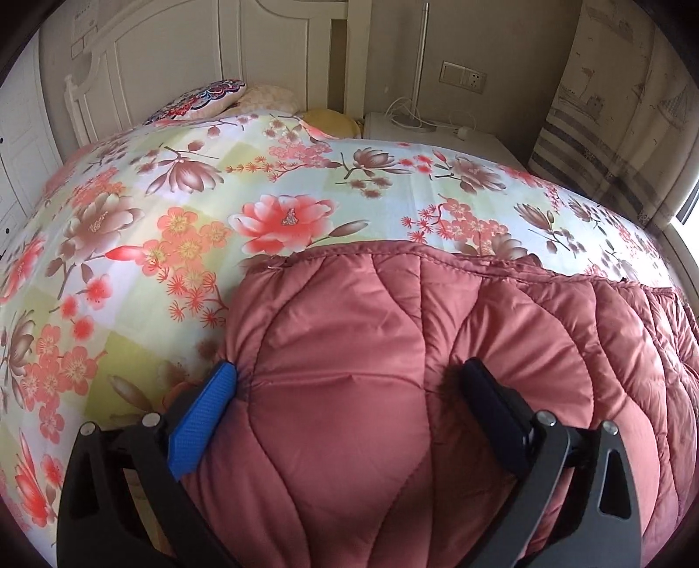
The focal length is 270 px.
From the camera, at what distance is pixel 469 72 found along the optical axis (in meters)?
0.664

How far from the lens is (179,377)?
12.9 centimetres

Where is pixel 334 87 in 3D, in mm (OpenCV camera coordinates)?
(-48, -705, 757)

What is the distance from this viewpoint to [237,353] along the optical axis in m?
0.113

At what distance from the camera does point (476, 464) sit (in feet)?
0.245

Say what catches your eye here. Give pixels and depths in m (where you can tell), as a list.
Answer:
- pink quilted coat [437,332]: 0.111 m
- floral bed sheet [183,227]: 0.175 m
- headboard [174,48]

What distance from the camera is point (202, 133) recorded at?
0.230 meters

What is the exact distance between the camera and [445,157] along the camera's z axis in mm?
306

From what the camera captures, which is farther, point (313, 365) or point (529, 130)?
point (529, 130)

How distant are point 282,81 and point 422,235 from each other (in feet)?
2.998

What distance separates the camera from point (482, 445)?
8.0cm

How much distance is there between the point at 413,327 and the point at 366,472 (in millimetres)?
61

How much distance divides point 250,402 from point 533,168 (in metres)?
0.979

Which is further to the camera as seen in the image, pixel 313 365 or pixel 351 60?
pixel 351 60

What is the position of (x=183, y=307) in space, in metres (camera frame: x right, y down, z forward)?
(-0.106, 0.012, 0.151)

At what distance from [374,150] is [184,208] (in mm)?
227

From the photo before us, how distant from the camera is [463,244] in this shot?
20.7 cm

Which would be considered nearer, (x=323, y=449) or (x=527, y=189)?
(x=323, y=449)
